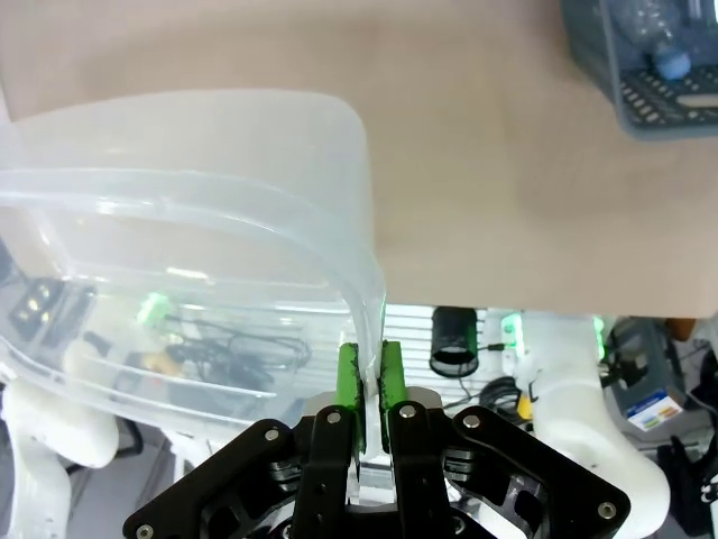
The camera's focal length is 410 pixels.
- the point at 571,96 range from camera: 0.290 m.
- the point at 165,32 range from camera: 0.304 m.
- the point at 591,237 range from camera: 0.377 m.
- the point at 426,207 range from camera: 0.393 m.
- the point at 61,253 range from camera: 0.247 m.
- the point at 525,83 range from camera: 0.293 m.
